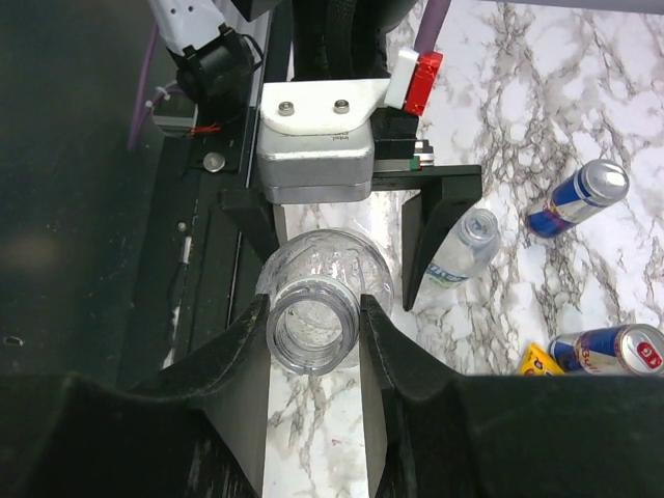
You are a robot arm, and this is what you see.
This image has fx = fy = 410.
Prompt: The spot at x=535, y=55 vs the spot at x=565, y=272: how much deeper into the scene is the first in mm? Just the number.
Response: 100

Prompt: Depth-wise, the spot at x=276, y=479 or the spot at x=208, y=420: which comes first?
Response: spot at x=208, y=420

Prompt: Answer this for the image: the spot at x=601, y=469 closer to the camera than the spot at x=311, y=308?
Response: yes

